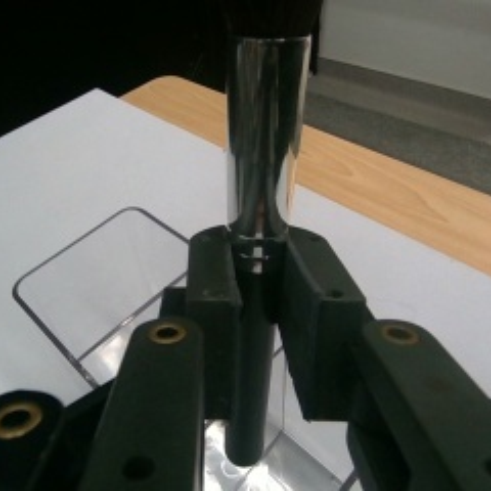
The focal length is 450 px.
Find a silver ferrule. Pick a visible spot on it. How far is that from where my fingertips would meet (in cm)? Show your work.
Where the fingertips would meet: pixel (247, 271), depth ≈ 11.2 cm
Silver ferrule: pixel (269, 62), depth ≈ 7.5 cm
Forward = object depth - fingertip depth = 7.5 - 11.2 = -3.7 cm
Right of the fingertips ≈ 0.1 cm
Down from the fingertips ≈ -3.7 cm
Straight-line distance = sqrt(forward^2 + right^2 + down^2) = sqrt((-3.7)^2 + 0.1^2 + (-3.7)^2) = 5.2 cm
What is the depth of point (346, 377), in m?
0.076
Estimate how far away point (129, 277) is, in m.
0.205
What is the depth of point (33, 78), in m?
0.696
